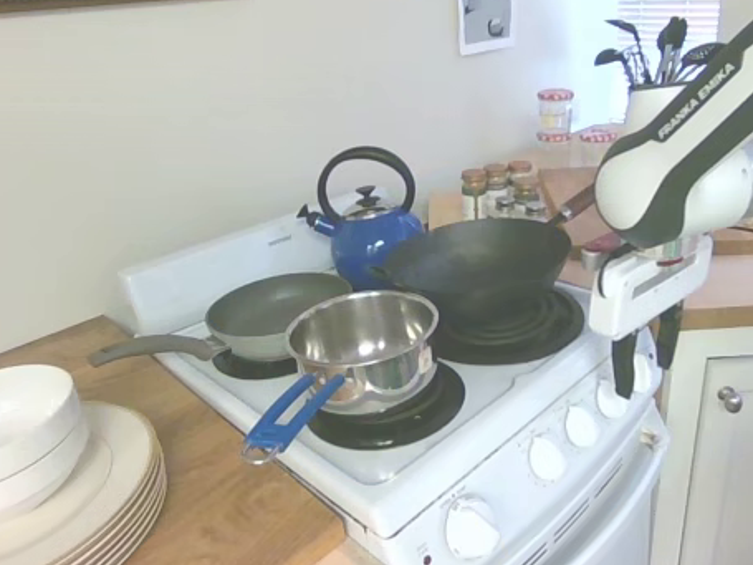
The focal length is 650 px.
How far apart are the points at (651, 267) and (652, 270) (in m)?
0.007
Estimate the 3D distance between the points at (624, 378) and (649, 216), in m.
0.28
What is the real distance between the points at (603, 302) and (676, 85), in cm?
22.7
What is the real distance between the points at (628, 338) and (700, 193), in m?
0.23
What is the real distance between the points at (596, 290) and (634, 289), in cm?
4.2
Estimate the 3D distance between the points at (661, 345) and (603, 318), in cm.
15.9
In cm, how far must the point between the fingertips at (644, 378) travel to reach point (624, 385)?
4.2
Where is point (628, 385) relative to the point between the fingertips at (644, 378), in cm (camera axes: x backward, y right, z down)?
3.1, -3.0, 0.1
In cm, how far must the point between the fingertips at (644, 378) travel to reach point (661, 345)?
4.6
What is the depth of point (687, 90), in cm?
49.8
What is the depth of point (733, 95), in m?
0.46
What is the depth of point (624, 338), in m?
0.72
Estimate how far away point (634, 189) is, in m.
0.55
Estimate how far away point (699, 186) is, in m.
0.53
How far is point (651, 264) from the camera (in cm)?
69.1
